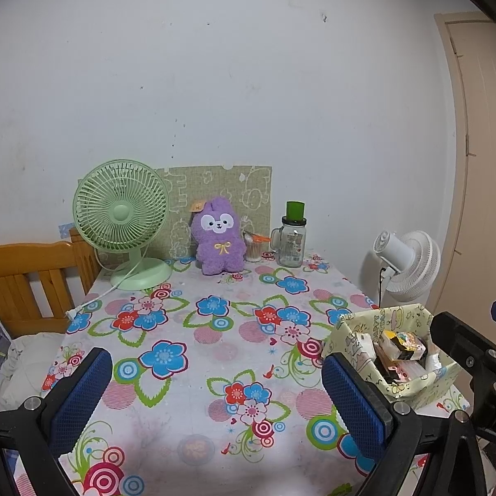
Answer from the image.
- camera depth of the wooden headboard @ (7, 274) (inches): 26.7
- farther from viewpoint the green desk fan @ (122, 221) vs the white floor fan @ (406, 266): white floor fan
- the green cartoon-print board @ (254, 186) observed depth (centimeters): 74.5
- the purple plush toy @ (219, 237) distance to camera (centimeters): 67.5
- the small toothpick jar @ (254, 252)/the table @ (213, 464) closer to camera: table
